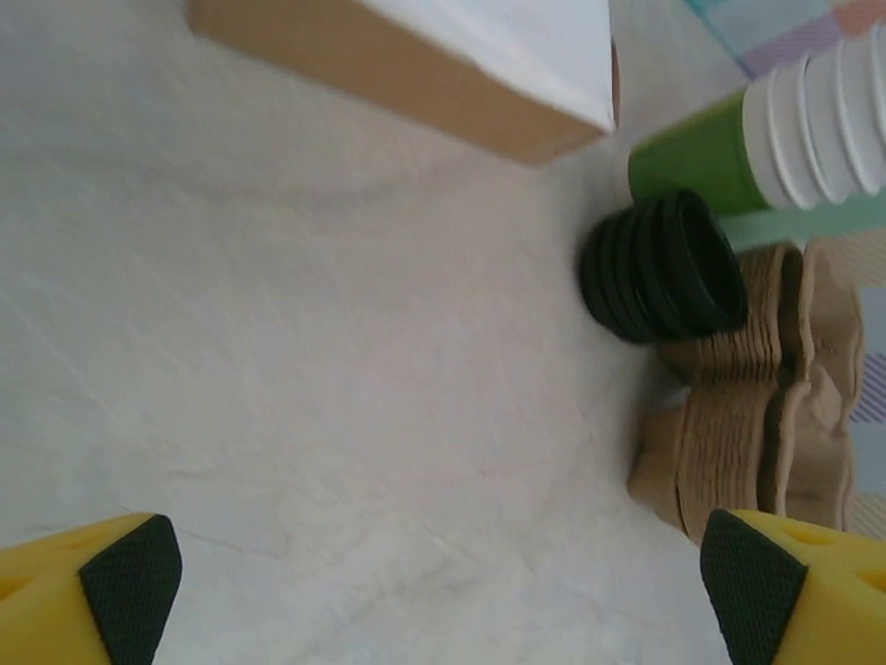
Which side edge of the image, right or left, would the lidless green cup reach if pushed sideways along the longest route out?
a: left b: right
a
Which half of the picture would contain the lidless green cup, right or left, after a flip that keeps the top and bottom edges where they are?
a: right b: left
b
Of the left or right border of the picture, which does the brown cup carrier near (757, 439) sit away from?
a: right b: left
b
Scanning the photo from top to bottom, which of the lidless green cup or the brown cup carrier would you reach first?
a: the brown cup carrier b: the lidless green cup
b
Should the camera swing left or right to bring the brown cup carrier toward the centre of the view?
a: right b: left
a
